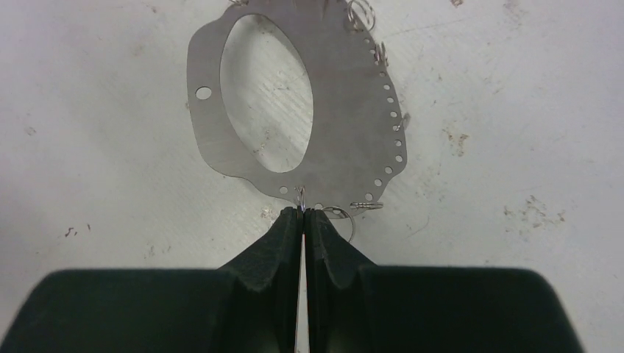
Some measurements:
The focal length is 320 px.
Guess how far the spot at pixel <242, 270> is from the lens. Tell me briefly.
Looks like 77 millimetres.
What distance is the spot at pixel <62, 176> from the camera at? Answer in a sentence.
Its depth is about 236 millimetres.
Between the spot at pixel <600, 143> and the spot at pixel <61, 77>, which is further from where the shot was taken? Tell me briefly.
Probably the spot at pixel <61, 77>.
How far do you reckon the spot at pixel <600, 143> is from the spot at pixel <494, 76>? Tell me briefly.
Just about 80 millimetres.
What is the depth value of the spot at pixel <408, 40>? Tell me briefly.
Roughly 218 millimetres from the viewpoint.
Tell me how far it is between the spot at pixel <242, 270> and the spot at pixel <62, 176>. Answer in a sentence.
I'd say 233 millimetres.
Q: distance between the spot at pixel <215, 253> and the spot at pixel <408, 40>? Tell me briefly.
Looks like 199 millimetres.
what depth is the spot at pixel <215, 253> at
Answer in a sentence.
That's 224 millimetres.
